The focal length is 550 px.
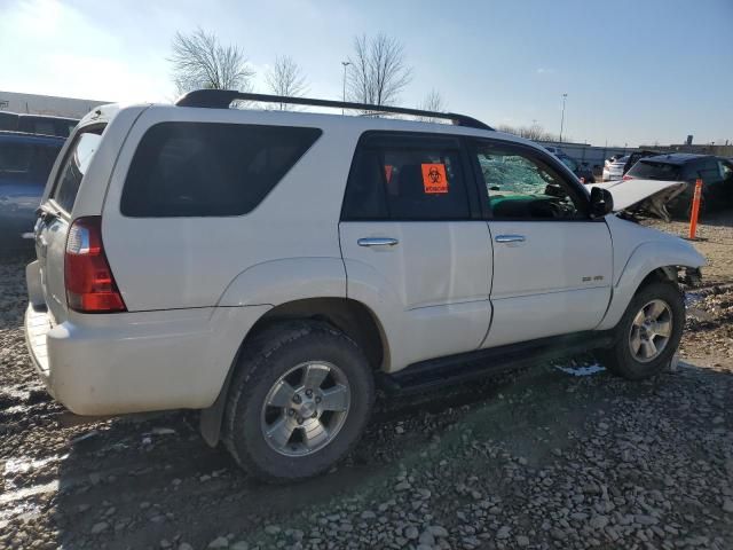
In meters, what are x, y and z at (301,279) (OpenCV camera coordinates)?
(-0.31, 0.02, 2.66)

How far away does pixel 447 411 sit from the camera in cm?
375

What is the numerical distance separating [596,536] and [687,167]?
1376 cm

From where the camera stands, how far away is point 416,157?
3.20 meters

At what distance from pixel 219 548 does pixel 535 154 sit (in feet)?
9.89

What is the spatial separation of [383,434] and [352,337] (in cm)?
76

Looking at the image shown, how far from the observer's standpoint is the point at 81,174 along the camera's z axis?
264 centimetres

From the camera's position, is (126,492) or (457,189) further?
(457,189)

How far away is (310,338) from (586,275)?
2.12 meters

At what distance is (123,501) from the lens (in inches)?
107

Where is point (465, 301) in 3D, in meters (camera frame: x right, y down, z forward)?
(0.59, 0.16, 3.27)

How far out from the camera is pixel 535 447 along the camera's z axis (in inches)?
132

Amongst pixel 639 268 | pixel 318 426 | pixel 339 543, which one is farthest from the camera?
pixel 639 268

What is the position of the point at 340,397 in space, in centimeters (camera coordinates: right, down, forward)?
(-14, 66, 295)

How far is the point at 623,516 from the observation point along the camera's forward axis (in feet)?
8.95

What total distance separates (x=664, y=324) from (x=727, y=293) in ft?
10.7

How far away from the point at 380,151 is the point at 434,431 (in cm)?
177

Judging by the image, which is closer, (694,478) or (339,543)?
(339,543)

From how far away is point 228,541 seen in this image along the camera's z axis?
2.47 metres

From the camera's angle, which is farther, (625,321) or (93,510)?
(625,321)

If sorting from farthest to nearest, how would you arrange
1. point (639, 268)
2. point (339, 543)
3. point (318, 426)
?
point (639, 268), point (318, 426), point (339, 543)

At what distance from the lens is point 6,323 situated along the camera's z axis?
5.18 meters

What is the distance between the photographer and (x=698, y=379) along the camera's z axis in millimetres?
4418
